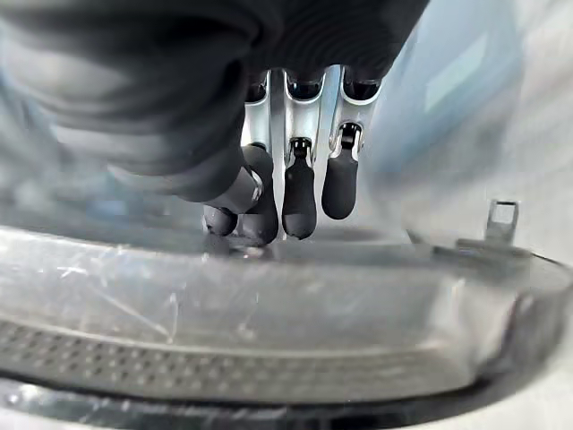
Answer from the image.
point (195,47) depth value = 4.0 centimeters.
point (473,373) depth from viewpoint = 8.0 centimeters.
further back: point (519,254) or point (366,365) = Point (519,254).
